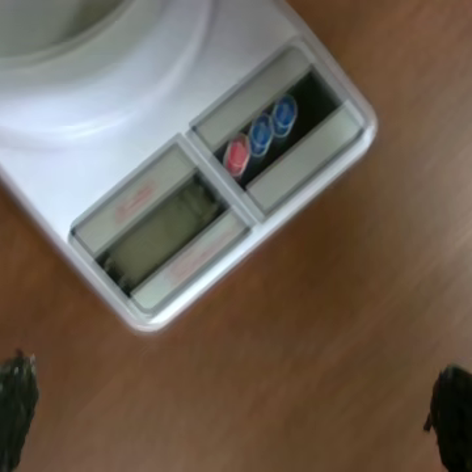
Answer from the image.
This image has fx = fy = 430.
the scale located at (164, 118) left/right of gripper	left
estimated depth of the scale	200 mm
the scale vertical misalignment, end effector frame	up 34 mm
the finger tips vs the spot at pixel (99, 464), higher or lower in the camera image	higher
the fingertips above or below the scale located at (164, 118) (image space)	below
